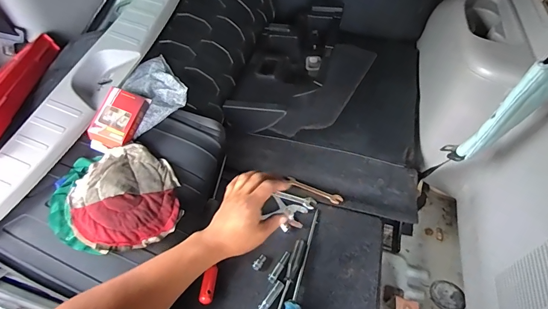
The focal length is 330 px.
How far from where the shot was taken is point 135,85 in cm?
65.4

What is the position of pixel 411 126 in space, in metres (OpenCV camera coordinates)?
(0.361, -0.073, 0.877)

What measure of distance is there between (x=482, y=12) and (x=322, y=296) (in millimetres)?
746

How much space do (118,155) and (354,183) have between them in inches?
19.68

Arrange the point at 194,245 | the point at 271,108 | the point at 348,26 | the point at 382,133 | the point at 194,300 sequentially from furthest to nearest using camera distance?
the point at 348,26 > the point at 382,133 > the point at 271,108 > the point at 194,300 > the point at 194,245

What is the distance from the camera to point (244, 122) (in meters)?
0.789

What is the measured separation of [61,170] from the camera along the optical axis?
2.015 ft

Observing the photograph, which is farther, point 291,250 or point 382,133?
point 382,133

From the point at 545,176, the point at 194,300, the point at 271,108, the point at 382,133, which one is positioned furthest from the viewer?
the point at 382,133

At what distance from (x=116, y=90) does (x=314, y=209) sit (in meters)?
0.456

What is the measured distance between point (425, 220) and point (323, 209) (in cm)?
30.6

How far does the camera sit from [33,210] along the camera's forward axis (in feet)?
1.907

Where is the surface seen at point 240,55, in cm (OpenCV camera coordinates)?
(-8.4, -24.9, 84.4)

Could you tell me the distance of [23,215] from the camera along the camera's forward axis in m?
0.569

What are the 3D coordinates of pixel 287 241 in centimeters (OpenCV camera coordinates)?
(2.7, 17.4, 67.2)

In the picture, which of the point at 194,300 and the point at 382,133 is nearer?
the point at 194,300

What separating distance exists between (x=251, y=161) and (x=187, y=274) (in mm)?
383

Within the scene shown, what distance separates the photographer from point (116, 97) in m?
0.608

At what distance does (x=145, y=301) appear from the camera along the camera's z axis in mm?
410

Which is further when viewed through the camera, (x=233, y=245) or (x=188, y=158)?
(x=188, y=158)

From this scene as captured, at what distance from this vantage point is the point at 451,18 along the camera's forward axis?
0.847 metres

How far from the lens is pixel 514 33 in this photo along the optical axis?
0.733m

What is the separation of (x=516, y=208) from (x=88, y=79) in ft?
2.765
